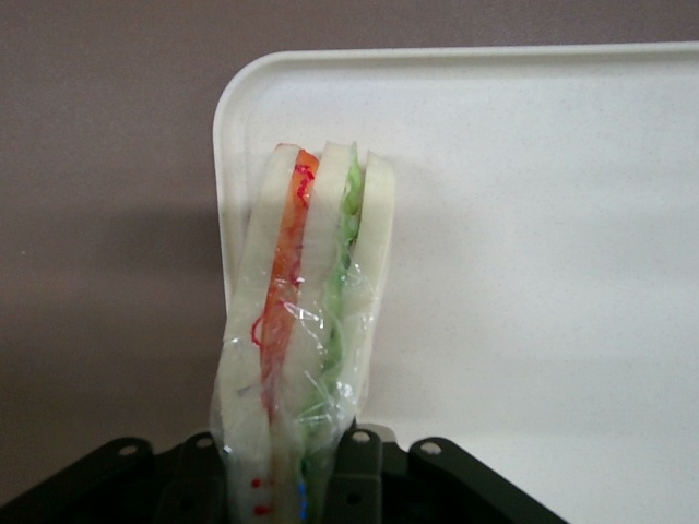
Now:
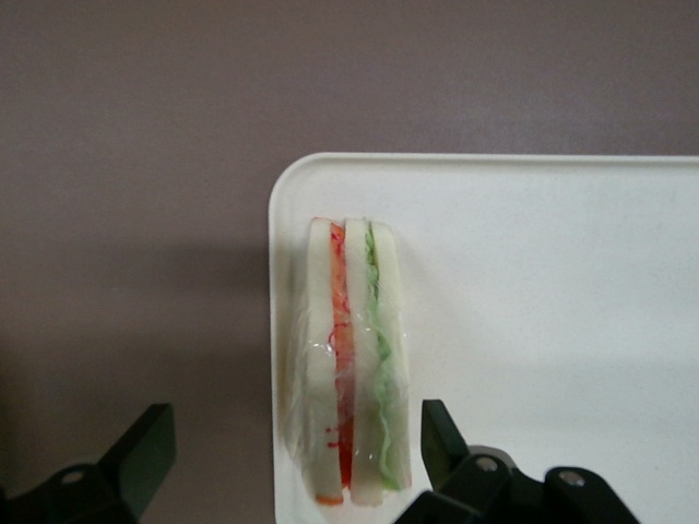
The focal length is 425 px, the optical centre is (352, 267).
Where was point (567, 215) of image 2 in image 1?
[617, 133]
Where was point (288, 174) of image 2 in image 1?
[236, 86]
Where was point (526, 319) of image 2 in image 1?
[559, 275]
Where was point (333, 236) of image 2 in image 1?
[297, 170]
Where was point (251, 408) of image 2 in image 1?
[210, 399]
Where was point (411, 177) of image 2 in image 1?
[405, 86]
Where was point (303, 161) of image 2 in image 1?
[254, 66]
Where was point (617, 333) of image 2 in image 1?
[677, 290]
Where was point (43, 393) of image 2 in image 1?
out of view
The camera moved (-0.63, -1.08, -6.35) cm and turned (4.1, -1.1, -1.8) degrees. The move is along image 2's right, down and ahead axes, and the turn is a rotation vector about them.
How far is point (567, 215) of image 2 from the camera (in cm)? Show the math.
Match in image 1: (617, 133)
Lens distortion: small
With the camera's turn undone = (617, 133) rotated by (-4.1, 1.1, 1.8) degrees = (627, 173)
Parallax in x = 627 - 567 = 60 px
Pixels from centre = 627 - 352 = 275 px
Depth = (focal length * move right - pixels from centre * move ahead) / parallax = (425 * (-0.63) - 275 * (-6.35)) / 60 = (-267.75 - (-1746.25)) / 60 = 1478.5 / 60 = 24.6 cm
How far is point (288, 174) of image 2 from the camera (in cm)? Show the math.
Match in image 1: (236, 86)
Lens distortion: small
With the camera's turn undone = (236, 86) rotated by (-4.1, 1.1, 1.8) degrees = (253, 118)
Parallax in y = 118 - 174 = -56 px
Pixels from centre = 118 - 267 = -149 px
Depth = (focal length * move down - pixels from centre * move ahead) / parallax = (425 * (-1.08) - (-149) * (-6.35)) / (-56) = (-459 - 946.15) / (-56) = -1405.15 / (-56) = 25.1 cm
